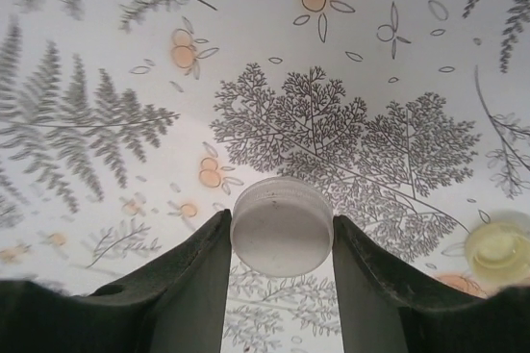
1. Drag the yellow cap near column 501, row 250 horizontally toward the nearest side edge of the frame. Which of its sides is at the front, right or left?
Right
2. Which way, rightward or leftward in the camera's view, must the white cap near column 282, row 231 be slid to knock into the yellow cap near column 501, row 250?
Rightward
